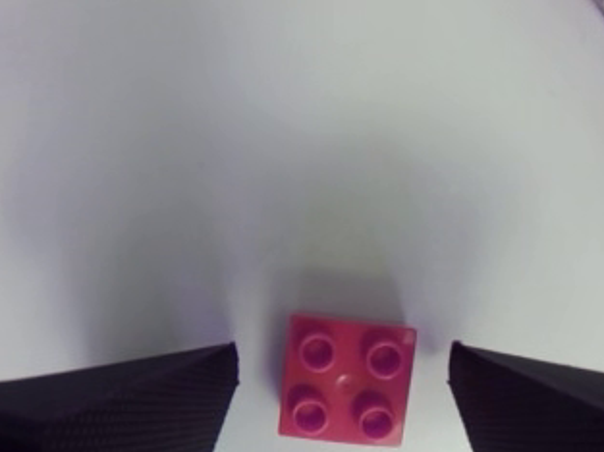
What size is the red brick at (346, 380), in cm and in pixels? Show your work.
Actual span ~ 3.2 cm
Endpoints: (282, 372), (410, 389)
Span in pixels = sqrt((410 - 282)**2 + (389 - 372)**2) = 129 px
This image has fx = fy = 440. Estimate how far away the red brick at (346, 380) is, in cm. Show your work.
Distance = focal length * actual span / span in pixels = 440 * 3.2 / 129 = 10.9 cm
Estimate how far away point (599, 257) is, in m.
0.13
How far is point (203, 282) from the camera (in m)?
0.12
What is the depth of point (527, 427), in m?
0.07
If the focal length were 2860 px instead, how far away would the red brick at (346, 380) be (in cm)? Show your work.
Distance = focal length * actual span / span in pixels = 2860 * 3.2 / 129 = 70.9 cm
